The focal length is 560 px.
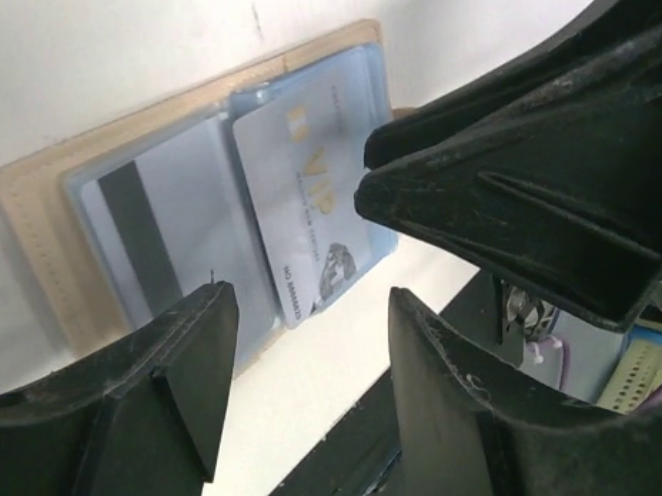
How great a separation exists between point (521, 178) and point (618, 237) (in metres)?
0.030

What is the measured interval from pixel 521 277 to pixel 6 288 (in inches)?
5.39

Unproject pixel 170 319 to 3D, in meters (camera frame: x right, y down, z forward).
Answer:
(-0.032, 0.014, 0.112)

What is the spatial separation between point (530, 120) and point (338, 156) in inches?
3.60

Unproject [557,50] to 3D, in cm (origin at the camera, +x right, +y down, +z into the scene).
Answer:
(6.8, -5.9, 16.5)

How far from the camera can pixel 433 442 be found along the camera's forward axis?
80 millimetres

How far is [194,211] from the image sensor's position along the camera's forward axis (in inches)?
6.83

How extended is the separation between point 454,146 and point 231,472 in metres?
0.160

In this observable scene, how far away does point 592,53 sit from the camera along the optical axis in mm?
162

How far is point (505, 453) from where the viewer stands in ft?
0.159

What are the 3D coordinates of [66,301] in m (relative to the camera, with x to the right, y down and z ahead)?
(-0.072, 0.015, 0.152)

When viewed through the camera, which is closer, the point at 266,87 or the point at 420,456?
the point at 420,456

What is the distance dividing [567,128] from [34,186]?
0.135 m

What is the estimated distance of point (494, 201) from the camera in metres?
0.154

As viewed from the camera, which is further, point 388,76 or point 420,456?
point 388,76

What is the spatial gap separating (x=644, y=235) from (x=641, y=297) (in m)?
0.016

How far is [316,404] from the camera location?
0.263 meters

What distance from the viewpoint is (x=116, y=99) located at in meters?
0.151

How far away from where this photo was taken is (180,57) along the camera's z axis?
0.535 ft

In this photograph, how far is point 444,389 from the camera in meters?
0.080

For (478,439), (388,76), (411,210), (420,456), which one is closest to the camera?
(478,439)

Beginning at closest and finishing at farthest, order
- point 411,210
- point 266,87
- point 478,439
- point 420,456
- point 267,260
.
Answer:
point 478,439 → point 420,456 → point 411,210 → point 266,87 → point 267,260
